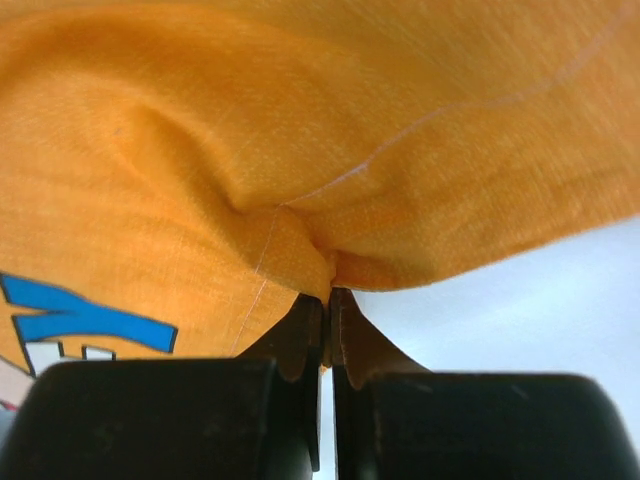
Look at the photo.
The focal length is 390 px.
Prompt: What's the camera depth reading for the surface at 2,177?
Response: 5.2 inches

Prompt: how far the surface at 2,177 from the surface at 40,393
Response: 5.4 inches

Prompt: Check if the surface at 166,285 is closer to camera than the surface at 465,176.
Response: no

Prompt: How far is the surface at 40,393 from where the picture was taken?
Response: 1.3 inches

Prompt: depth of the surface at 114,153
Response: 4.8 inches

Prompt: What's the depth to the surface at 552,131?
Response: 3.9 inches

